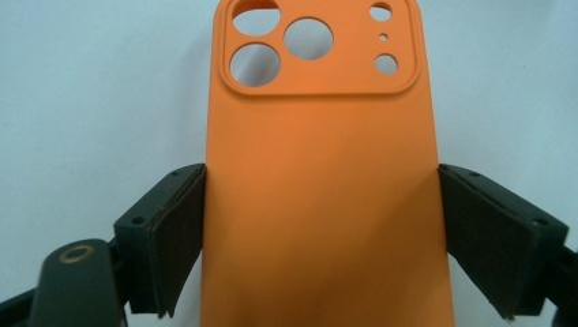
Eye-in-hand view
### i need the depth for pixel column 450, row 158
Give it in centimeters.
13.0 cm

### i need the depth for pixel column 445, row 135
Give it in centimeters.
13.3 cm

### i need the depth for pixel column 520, row 29
Give it in centimeters.
14.6 cm

### i need the depth for pixel column 267, row 175
Give it in centimeters.
8.5 cm

### i need the depth for pixel column 30, row 151
Give it in centimeters.
13.2 cm

### i need the depth for pixel column 135, row 281
Give it in centimeters.
6.1 cm

